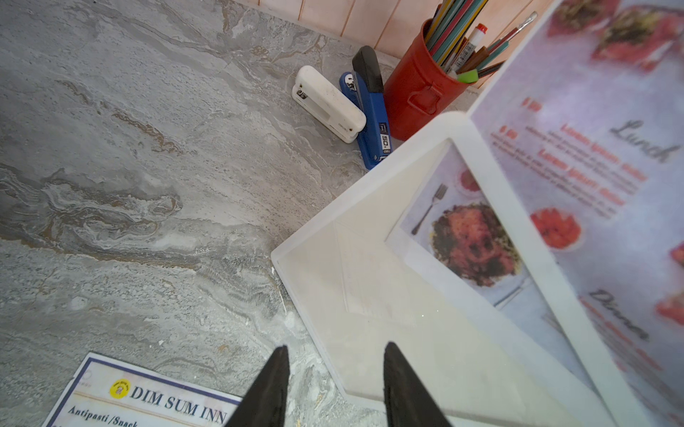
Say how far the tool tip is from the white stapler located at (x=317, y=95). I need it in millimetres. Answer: Close to 286 millimetres.
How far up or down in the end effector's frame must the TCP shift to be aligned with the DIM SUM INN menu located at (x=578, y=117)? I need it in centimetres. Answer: Go 8.0 centimetres up.
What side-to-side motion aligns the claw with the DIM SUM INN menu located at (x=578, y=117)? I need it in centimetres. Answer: 8.4 centimetres to the right or so.
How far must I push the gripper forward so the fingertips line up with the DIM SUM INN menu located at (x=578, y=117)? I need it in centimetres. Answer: I'd say 2.7 centimetres.
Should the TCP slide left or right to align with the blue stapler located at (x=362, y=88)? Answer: I'm going with right.
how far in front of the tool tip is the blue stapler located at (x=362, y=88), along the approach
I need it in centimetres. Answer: Approx. 30.2 centimetres.
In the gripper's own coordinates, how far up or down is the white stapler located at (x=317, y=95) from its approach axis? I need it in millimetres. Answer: Go 81 millimetres up.
